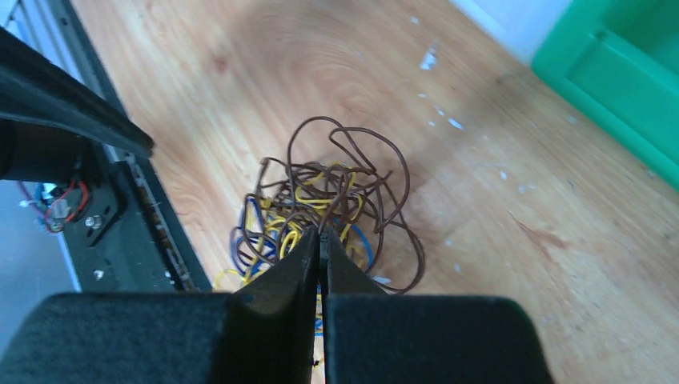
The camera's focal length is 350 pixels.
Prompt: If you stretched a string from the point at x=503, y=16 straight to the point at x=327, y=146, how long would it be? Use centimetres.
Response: 12.3

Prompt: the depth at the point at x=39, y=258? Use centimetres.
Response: 39.8

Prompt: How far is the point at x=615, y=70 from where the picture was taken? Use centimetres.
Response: 12.4

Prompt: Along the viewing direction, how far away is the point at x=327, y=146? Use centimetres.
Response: 23.0

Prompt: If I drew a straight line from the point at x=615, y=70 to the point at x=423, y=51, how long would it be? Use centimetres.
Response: 10.2

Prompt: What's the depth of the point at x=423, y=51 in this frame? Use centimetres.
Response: 20.4

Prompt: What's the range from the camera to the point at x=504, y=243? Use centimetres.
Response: 17.6

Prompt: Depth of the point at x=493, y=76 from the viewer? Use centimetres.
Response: 18.4

